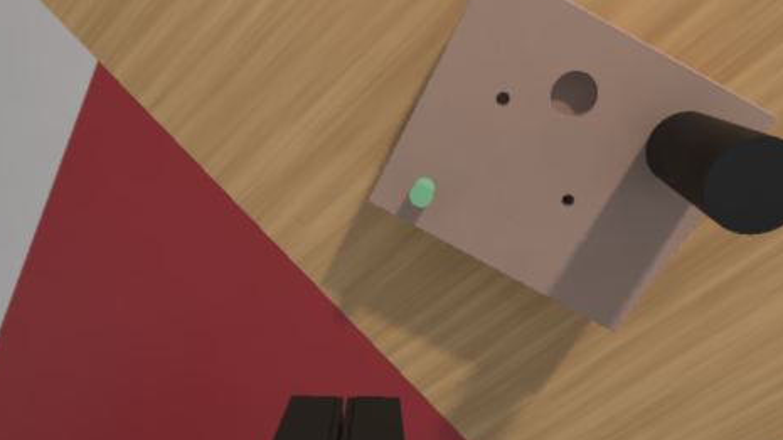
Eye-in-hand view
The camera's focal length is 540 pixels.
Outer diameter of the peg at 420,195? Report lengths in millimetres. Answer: 8 millimeters
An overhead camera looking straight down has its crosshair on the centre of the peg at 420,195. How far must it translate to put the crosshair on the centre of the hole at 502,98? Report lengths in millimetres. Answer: 42 millimeters
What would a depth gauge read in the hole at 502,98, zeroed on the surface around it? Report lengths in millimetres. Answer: 6 millimeters
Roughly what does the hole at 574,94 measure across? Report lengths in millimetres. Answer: 15 millimeters
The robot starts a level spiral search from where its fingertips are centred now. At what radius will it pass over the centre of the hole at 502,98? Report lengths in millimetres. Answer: 64 millimeters
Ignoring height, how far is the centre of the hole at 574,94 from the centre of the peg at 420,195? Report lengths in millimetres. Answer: 60 millimeters
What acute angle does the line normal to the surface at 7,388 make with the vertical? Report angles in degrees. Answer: 0°
